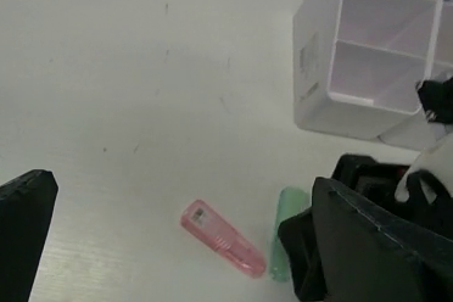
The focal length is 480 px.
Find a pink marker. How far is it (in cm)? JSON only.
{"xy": [201, 219], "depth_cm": 40.8}
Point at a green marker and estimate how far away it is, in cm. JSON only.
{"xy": [292, 200], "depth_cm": 43.7}
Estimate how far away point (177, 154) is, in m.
0.44
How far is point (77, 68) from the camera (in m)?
0.44
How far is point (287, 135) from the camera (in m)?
0.47
